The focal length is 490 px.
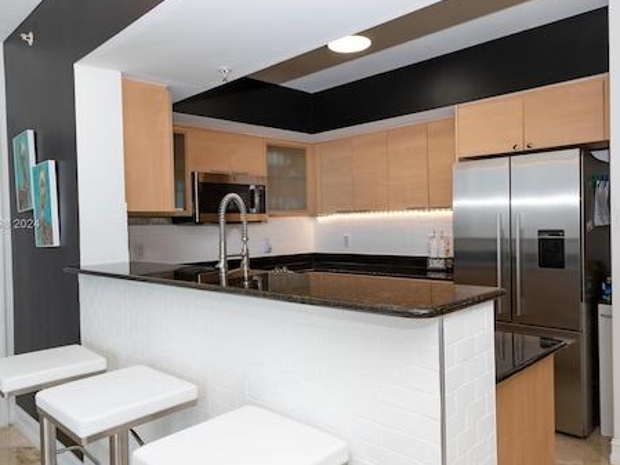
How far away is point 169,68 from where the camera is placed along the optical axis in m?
2.60

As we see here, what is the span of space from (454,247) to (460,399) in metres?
2.43

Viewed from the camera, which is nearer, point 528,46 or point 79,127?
point 79,127

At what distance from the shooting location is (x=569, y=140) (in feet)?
10.0

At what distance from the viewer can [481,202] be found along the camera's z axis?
3394 mm

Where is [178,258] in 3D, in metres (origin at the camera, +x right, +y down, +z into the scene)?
(-1.11, 0.22, 4.16)

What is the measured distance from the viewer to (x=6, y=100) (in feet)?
11.0

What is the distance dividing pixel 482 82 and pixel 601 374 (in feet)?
6.86

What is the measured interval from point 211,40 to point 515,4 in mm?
1863

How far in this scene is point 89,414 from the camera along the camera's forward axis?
1476mm

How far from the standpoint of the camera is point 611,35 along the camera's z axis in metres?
2.66

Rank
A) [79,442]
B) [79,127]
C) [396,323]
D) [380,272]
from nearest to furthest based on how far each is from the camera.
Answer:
[396,323] < [79,442] < [79,127] < [380,272]

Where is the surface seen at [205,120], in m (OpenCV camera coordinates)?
(-0.85, -0.90, 3.94)

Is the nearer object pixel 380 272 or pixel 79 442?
pixel 79 442

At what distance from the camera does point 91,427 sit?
1.45 metres

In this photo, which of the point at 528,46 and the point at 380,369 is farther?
the point at 528,46

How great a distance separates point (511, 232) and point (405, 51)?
156 cm

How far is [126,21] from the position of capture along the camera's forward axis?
205cm

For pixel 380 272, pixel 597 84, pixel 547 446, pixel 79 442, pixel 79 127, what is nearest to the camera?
pixel 79 442

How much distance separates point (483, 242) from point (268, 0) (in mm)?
2275

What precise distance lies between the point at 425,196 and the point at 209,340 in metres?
2.68

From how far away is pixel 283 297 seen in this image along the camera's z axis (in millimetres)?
1380

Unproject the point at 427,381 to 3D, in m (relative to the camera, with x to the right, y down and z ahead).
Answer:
(0.29, 0.36, 1.21)
